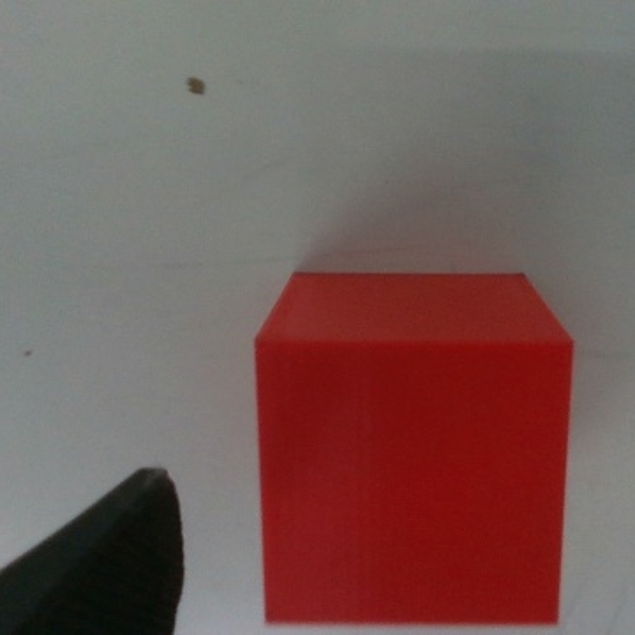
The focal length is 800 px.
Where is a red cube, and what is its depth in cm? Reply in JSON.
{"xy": [417, 362], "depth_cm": 12.2}
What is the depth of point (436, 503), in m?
0.126
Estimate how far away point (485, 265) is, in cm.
16.7
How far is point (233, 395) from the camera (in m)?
0.174
